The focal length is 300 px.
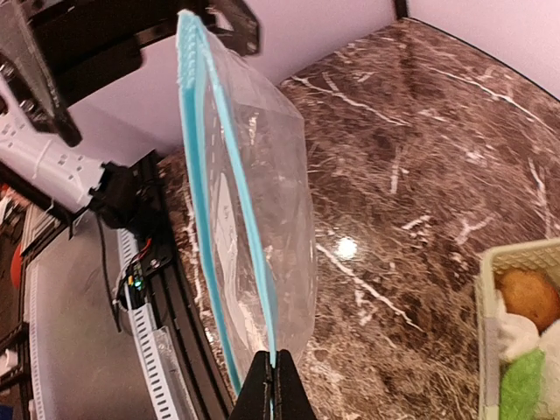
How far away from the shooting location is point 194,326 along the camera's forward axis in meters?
0.400

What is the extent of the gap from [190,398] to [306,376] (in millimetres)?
164

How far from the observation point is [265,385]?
2.80 inches

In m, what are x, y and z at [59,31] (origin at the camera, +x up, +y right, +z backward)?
(0.089, -0.105, -0.104)

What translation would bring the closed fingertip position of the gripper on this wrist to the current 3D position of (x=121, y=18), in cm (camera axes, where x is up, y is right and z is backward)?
(15.2, -7.9, -2.7)

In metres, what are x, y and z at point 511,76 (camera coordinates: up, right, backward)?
(0.251, 0.450, -0.398)

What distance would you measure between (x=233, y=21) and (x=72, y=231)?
2.396 feet

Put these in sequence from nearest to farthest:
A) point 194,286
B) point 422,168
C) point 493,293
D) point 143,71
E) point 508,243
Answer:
point 493,293 → point 508,243 → point 422,168 → point 194,286 → point 143,71

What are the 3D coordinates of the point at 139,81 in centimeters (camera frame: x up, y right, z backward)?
(25.9, -26.6, -52.6)

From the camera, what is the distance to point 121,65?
137 mm

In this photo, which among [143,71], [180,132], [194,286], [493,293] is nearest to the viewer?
[493,293]

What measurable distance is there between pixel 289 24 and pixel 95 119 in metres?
0.458

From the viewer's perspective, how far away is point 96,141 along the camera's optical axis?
58.5 centimetres

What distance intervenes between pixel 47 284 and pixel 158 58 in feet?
1.921

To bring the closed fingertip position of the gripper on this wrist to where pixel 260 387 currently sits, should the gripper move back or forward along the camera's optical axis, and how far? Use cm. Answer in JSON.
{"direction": "back", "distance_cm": 2.4}

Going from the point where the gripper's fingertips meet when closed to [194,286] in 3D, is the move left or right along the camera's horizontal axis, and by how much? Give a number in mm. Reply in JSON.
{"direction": "left", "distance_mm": 115}

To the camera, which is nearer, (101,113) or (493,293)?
(493,293)

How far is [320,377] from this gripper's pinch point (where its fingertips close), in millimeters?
260

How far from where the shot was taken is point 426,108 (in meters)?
0.435

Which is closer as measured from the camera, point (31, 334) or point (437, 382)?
point (437, 382)

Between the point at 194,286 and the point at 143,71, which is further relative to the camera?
the point at 143,71

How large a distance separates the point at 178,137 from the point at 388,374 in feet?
2.038

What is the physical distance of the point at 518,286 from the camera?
222 mm

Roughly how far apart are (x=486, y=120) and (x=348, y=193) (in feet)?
0.879

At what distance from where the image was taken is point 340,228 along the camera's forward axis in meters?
0.391

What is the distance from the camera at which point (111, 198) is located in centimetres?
39.8

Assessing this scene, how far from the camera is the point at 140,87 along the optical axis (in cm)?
53.7
